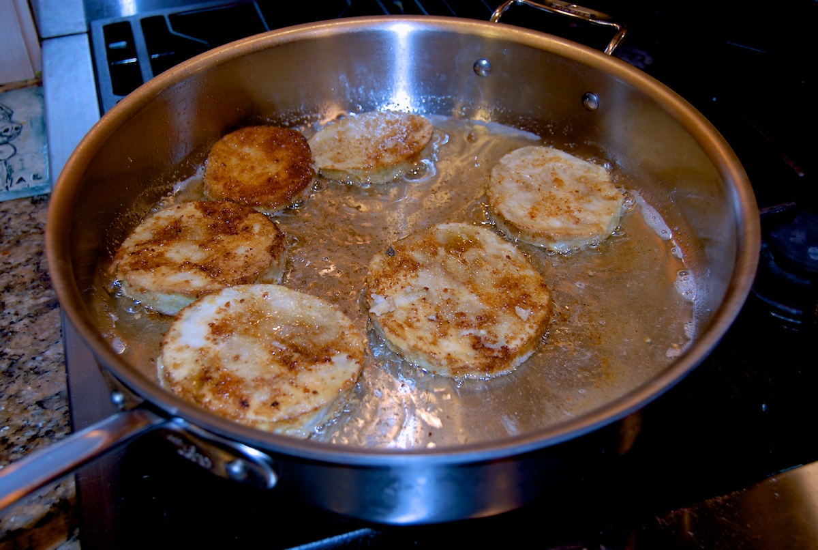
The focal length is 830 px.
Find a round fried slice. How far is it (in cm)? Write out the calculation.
Location: (262, 357)
Edges: (163, 349), (362, 364)
Size in pixels = √((362 - 163)² + (364 - 349)²) = 200 px
Physical size ≈ 9.5 cm
Depth = focal length × physical size / size in pixels = 830 × 9.5 / 200 = 39.4 cm
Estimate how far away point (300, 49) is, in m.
0.528
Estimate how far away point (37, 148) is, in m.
0.541
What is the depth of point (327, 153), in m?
0.517
